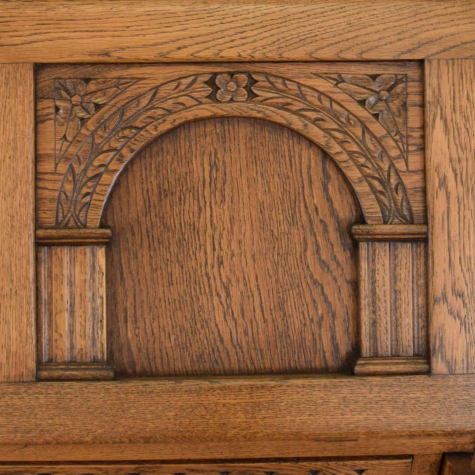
Measure the width of the carved oak panel seen at x=233, y=307 from the image. I'd put it at 0.320 m.
Tell me the distance from the viewpoint to the carved oak panel seen at x=233, y=307. Close to 0.615 m.
